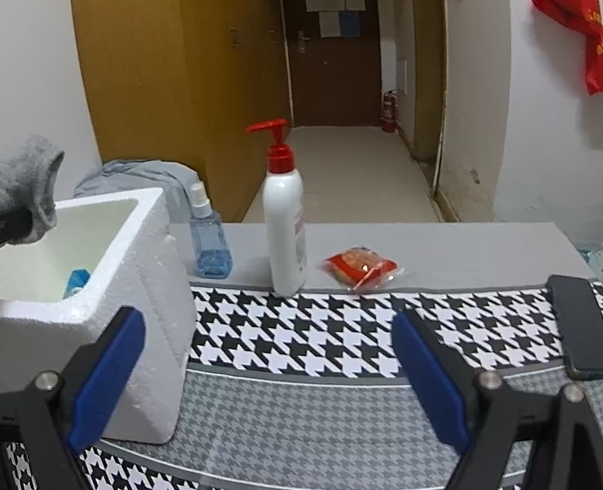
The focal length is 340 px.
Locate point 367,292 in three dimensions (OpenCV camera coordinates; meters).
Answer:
(0.078, 0.056, 0.391)

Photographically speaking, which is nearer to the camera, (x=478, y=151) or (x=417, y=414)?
(x=417, y=414)

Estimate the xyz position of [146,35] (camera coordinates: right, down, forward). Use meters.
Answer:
(-0.631, -0.868, 1.090)

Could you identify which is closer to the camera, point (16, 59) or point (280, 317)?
point (280, 317)

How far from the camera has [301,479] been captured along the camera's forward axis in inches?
8.50

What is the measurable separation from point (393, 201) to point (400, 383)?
1.98 metres

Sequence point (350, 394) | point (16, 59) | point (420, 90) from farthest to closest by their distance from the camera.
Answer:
point (420, 90), point (16, 59), point (350, 394)

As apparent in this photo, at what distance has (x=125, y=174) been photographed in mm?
1374

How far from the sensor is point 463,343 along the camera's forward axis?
12.42 inches

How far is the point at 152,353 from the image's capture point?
22.8cm

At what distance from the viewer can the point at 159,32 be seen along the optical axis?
1.08 m

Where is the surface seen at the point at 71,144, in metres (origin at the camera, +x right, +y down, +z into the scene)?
(-1.045, -0.444, 1.222)

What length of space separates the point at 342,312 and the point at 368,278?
0.05 metres

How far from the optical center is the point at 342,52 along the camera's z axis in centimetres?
320.5

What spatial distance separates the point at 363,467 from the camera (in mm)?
222

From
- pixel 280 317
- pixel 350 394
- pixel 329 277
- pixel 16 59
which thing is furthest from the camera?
pixel 16 59

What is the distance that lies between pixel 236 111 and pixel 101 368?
6.379 ft

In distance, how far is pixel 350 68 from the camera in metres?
3.31

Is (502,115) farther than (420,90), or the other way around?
(420,90)

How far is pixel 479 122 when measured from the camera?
4.305 feet

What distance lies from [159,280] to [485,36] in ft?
4.94

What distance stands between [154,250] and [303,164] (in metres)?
2.59

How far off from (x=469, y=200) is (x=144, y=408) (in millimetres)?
1662
